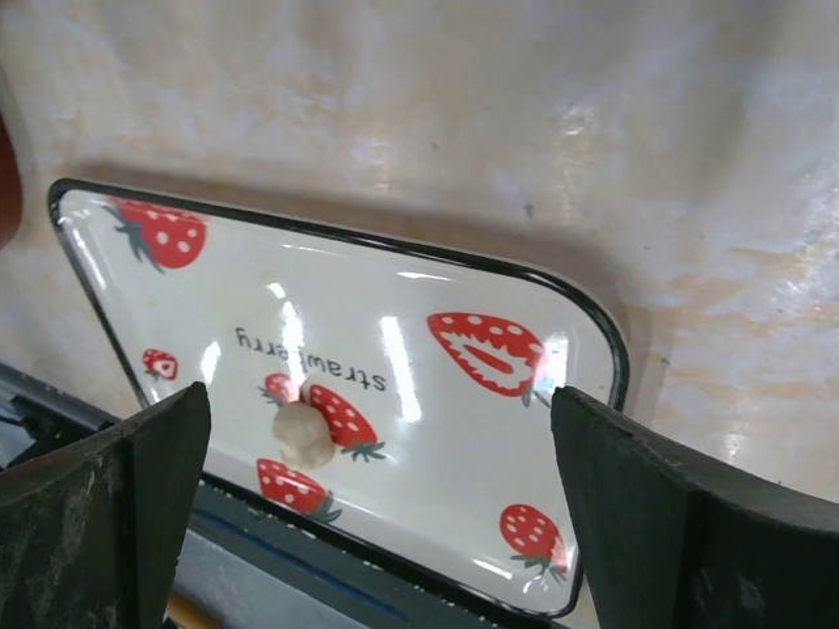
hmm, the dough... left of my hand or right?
Left
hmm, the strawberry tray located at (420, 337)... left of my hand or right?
Right
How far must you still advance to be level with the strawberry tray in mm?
97 mm
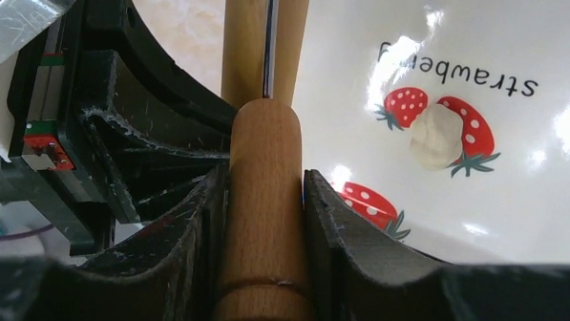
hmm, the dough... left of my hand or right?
Right
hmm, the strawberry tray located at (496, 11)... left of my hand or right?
Right
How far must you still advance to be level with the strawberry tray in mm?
143 mm
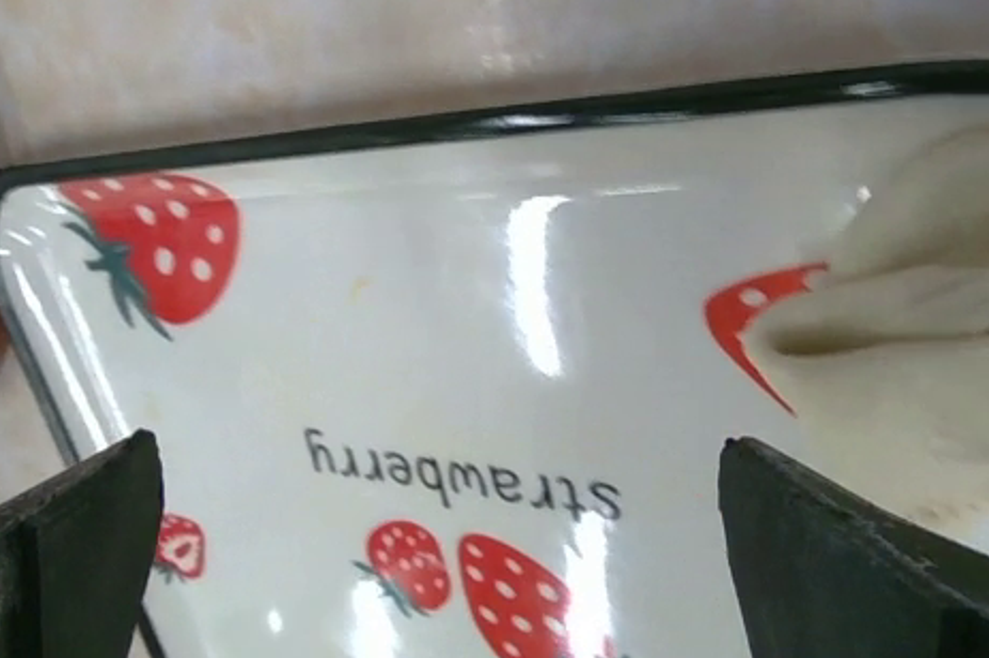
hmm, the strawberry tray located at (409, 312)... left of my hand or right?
Left
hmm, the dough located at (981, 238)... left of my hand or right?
Right
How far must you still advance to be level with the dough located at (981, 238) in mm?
30 mm
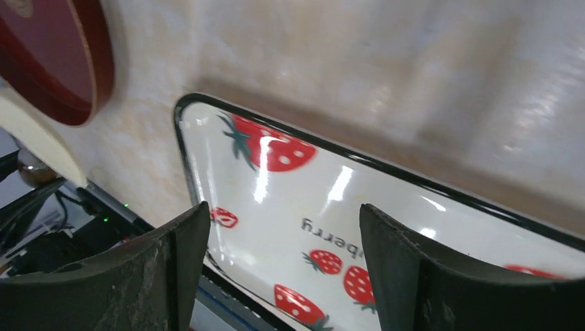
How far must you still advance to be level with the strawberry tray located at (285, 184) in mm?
67 mm
